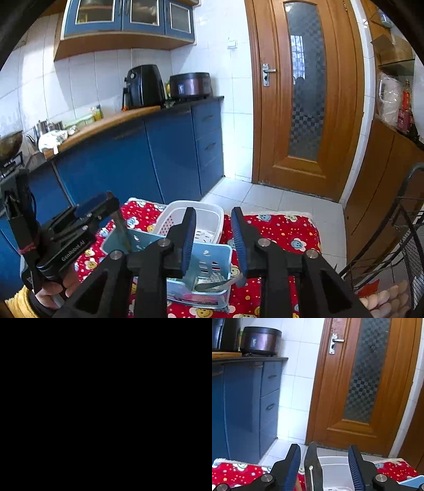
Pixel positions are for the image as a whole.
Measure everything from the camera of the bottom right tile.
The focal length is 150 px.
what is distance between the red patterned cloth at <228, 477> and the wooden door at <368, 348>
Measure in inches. 50.6 in
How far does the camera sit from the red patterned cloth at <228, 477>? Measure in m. 0.278 m
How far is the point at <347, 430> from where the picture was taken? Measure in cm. 141.2 cm
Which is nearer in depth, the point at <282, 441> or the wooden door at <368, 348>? the wooden door at <368, 348>
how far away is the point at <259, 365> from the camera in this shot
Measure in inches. 33.6 in
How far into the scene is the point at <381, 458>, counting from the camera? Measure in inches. 55.8 in
